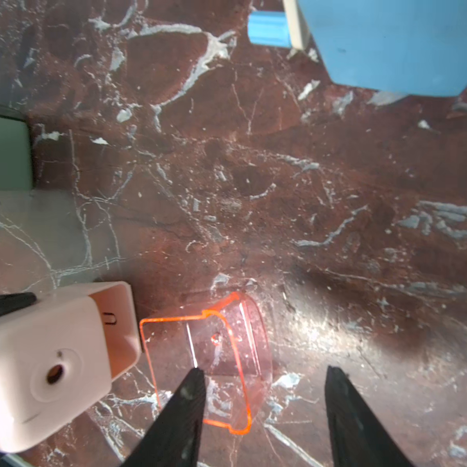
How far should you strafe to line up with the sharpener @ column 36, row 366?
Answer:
Left by 10.4 centimeters
